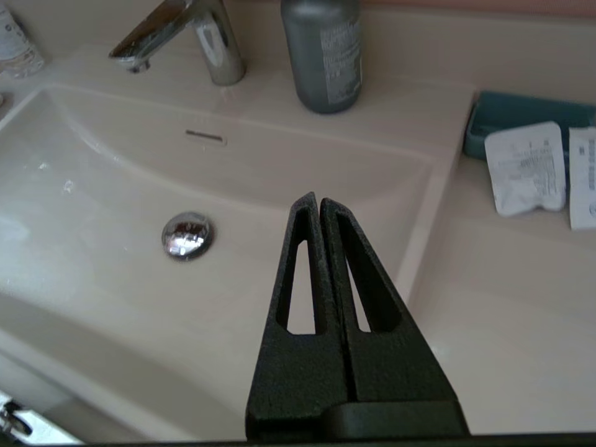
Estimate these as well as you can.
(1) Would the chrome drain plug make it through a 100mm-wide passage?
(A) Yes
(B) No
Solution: (A) Yes
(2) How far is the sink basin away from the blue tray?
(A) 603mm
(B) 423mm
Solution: (A) 603mm
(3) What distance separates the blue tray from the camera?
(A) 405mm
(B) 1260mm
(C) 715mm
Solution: (A) 405mm
